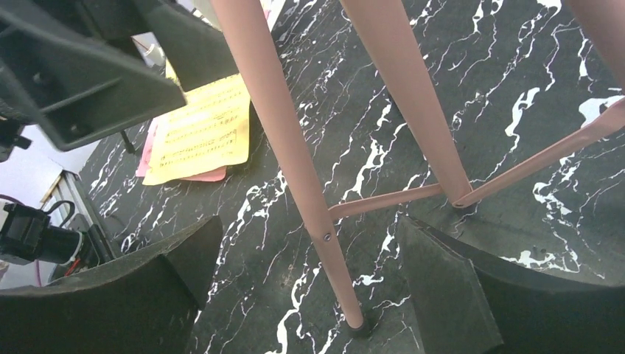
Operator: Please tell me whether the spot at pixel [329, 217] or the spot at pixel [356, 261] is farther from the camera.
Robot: I think the spot at pixel [356, 261].
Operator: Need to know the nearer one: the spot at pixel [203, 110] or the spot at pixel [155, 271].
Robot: The spot at pixel [155, 271] is nearer.
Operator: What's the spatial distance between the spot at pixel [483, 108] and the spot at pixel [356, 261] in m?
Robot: About 0.190 m, straight-line.
